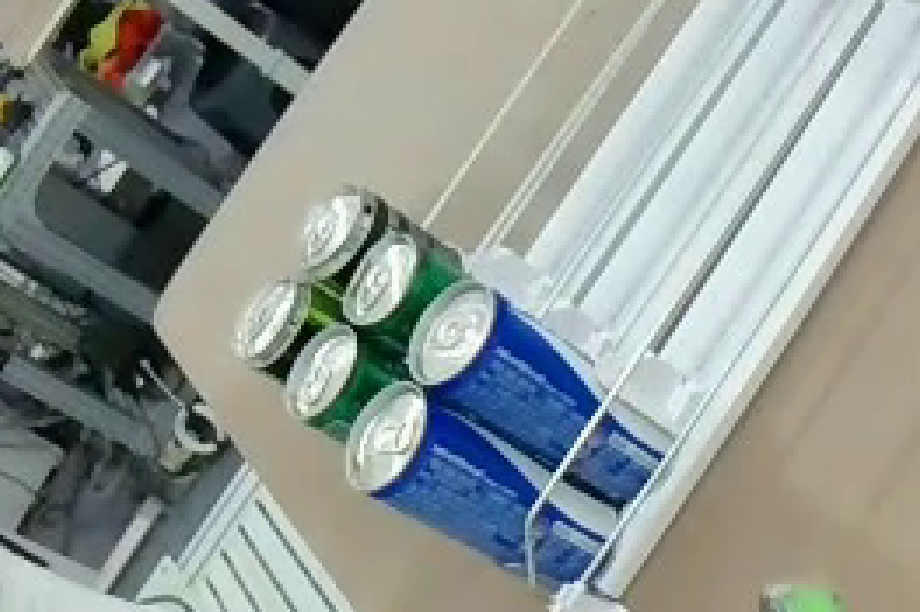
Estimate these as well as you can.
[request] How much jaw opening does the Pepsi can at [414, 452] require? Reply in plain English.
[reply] From the image, the width of the Pepsi can at [414, 452] is estimated at 0.047 metres.
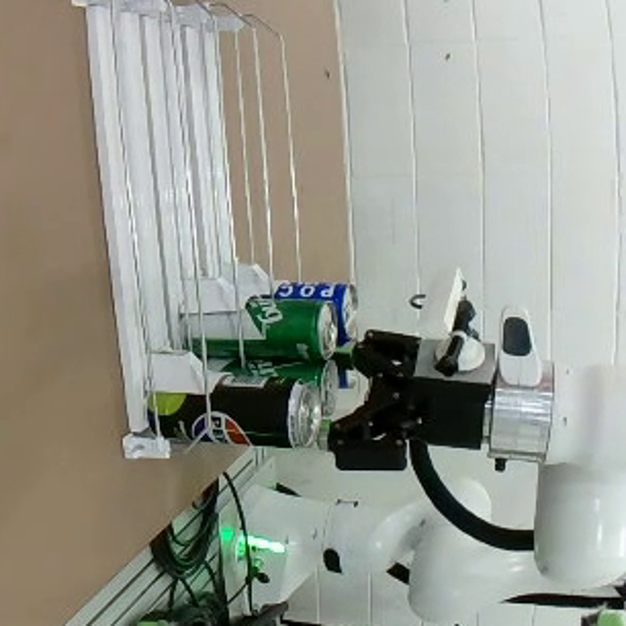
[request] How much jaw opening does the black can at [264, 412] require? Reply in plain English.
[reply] From the image, the width of the black can at [264, 412] is estimated at 0.051 metres.
